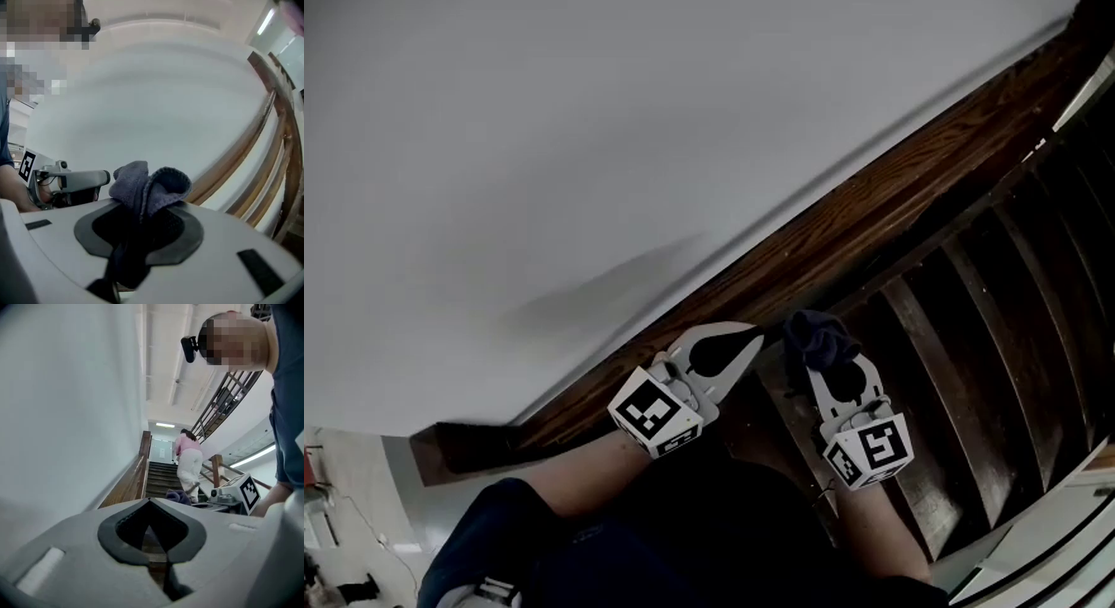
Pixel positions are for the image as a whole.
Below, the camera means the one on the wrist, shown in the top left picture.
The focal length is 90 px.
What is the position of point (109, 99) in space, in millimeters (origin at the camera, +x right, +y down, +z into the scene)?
(-203, -260, 389)

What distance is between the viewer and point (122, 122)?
37.6 centimetres

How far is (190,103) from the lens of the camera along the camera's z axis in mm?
384

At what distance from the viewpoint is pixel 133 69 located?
0.409 meters

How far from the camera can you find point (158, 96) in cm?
38.8

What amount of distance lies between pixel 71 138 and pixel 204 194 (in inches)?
23.93

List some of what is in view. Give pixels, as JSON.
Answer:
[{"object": "cloth", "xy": [147, 183]}, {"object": "handrail", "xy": [244, 147]}]

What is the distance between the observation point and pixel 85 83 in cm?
40.7

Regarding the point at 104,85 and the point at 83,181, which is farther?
the point at 104,85

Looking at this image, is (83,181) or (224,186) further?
(224,186)

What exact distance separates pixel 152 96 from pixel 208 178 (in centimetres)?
40.0

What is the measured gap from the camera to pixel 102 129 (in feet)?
1.224

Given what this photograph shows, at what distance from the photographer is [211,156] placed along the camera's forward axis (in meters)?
0.356

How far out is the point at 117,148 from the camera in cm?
36.3

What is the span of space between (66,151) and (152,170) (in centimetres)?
44.3

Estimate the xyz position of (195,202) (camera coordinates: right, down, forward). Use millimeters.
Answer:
(131, 150, 245)

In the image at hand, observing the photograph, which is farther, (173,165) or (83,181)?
(173,165)

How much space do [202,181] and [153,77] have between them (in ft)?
1.690
